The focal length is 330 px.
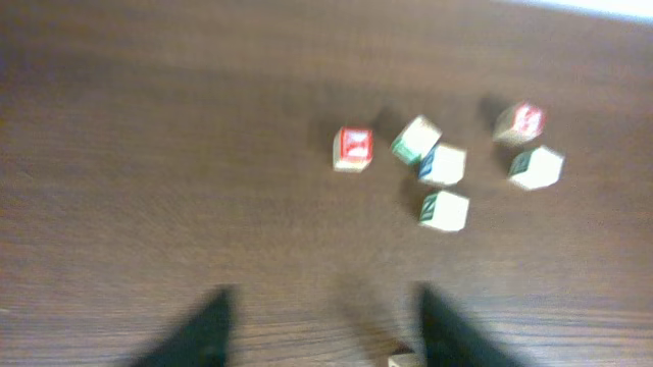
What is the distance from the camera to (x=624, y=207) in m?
0.395

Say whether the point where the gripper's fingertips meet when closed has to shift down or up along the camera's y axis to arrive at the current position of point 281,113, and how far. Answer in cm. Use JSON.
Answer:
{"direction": "up", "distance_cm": 10.5}

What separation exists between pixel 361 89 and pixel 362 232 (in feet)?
0.501

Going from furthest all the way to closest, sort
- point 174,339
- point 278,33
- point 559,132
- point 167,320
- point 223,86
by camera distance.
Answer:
point 559,132, point 278,33, point 223,86, point 167,320, point 174,339

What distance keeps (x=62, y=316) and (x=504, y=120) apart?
0.461m

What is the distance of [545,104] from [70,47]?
1.691ft

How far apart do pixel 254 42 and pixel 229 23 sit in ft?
0.106

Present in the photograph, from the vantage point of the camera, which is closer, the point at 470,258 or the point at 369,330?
the point at 369,330

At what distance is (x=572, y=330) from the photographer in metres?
0.349

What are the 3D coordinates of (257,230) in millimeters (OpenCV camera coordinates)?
(-65, 43, 306)

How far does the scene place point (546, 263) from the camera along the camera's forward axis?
14.11 inches

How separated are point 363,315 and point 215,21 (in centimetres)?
32.7

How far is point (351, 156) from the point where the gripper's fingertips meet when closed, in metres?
0.219

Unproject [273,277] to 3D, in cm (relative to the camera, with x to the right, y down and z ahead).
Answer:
(-4.9, 8.5, 30.1)

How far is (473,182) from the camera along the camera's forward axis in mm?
360

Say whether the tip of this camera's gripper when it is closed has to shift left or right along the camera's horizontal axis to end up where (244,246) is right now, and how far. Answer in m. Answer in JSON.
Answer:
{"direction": "left", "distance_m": 0.075}

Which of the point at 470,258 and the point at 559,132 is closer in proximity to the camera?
the point at 470,258

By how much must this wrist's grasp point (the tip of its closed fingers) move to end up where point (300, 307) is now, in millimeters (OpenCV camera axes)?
(-24, 78, 205)

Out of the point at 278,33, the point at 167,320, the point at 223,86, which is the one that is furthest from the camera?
the point at 278,33

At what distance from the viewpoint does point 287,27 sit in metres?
0.353

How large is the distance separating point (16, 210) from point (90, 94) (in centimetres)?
11.5

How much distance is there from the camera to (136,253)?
0.282 m

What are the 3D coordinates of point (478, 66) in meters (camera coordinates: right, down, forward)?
(0.179, -0.140, 0.392)

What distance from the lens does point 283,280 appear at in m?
0.302

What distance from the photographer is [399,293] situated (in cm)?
32.0

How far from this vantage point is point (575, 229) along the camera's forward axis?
375mm
